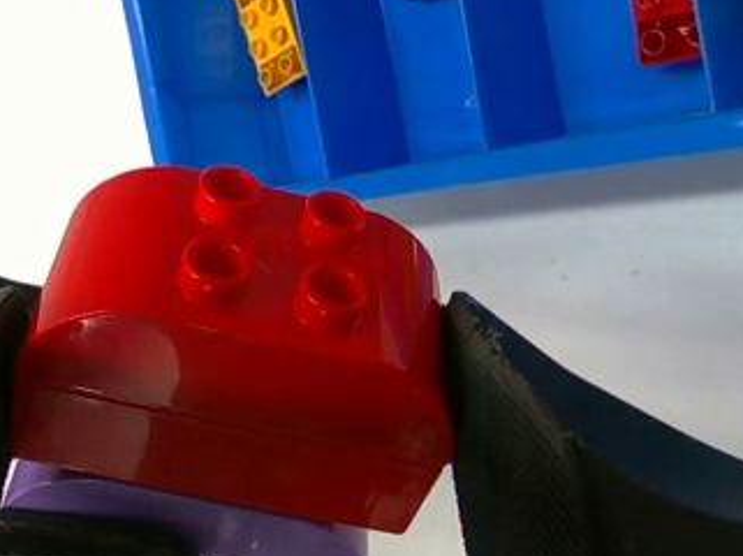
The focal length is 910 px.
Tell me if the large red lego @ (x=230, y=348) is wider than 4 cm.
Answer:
yes
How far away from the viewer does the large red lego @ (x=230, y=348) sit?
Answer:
12.0 cm
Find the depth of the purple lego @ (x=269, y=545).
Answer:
14.3 cm
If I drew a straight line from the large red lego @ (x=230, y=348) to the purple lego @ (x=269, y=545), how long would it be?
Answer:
4.2 cm
